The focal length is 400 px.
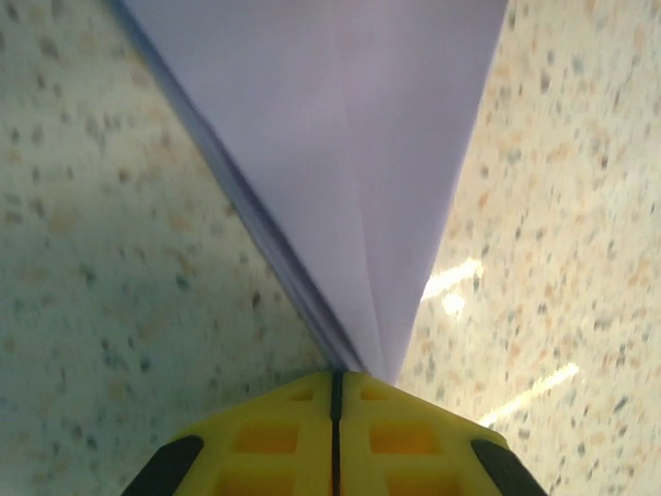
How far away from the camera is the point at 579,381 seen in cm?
11.3

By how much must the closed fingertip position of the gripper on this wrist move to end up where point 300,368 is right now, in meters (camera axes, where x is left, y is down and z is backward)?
(0.008, -0.007, 0.002)

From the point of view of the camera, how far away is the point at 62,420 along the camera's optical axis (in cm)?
8.0

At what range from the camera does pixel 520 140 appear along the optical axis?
9.6cm

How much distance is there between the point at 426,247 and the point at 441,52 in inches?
1.71

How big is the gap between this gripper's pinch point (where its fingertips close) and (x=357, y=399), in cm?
1.8

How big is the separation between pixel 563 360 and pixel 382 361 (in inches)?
2.13

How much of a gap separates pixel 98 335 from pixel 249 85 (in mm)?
57

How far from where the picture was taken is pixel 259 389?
8.9cm

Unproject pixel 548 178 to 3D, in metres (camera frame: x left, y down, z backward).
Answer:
(-0.054, -0.017, -0.099)

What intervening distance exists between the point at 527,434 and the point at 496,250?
55 millimetres

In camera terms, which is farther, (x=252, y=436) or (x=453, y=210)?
(x=453, y=210)

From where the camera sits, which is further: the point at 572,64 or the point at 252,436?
the point at 572,64

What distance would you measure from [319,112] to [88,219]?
1.94 inches

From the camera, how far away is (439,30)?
0.087 m

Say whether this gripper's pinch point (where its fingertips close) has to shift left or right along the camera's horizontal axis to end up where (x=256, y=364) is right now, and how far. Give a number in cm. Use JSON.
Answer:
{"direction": "left", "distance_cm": 1.7}

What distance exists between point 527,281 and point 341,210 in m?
0.053

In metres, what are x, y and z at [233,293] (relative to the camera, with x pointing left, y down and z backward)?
(0.020, 0.010, -0.084)

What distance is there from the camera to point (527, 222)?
10.0 cm

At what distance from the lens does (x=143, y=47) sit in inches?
2.86

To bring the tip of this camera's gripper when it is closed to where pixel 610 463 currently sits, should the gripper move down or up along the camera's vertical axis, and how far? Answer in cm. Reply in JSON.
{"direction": "down", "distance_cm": 3.2}

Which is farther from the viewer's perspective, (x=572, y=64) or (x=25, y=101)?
(x=572, y=64)

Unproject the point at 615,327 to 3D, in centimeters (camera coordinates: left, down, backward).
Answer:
(-8.1, 2.3, -11.3)

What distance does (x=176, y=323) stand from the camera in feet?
0.270

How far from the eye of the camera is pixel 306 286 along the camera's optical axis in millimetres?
88
